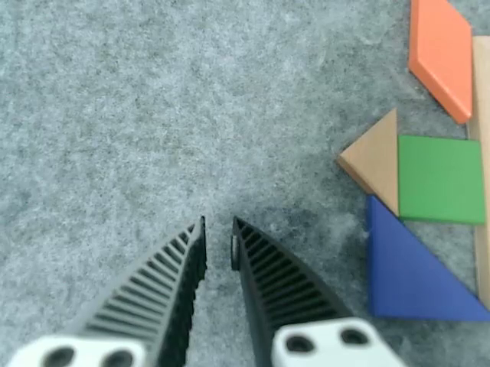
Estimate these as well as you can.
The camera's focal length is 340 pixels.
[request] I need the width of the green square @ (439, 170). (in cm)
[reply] about 3.5 cm
